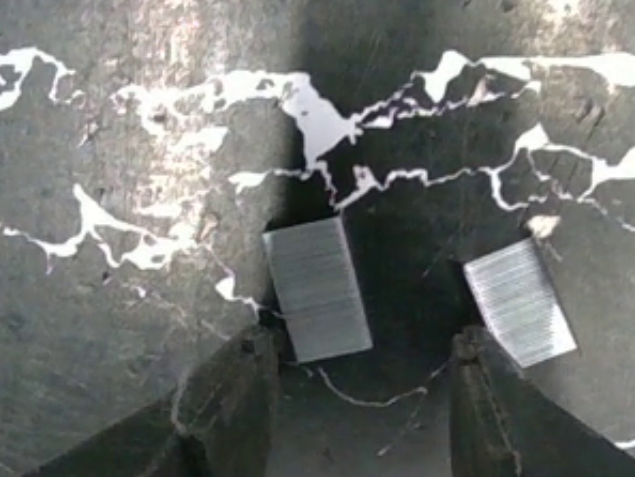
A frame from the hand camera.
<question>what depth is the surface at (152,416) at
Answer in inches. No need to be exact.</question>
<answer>About 4 inches.</answer>
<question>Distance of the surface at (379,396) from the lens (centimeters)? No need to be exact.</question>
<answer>Depth: 16 centimeters.</answer>
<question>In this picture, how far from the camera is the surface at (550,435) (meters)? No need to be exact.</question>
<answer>About 0.09 meters from the camera.</answer>
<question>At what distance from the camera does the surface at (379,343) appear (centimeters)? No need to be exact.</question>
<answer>About 15 centimeters from the camera.</answer>
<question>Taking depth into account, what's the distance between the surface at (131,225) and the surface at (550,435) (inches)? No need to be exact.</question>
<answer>3 inches or so.</answer>
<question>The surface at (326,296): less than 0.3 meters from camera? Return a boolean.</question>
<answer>true</answer>
